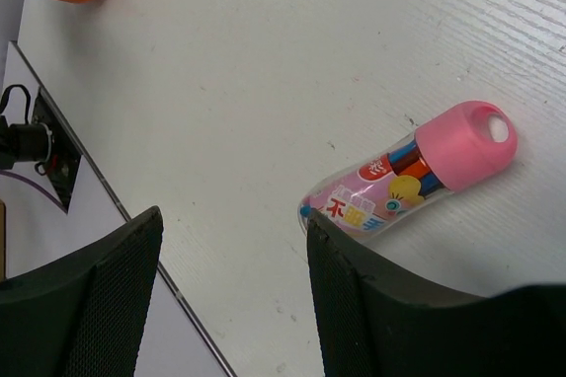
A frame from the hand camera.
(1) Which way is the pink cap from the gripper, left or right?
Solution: Right.
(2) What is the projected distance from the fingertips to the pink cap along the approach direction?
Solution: About 0.055 m.
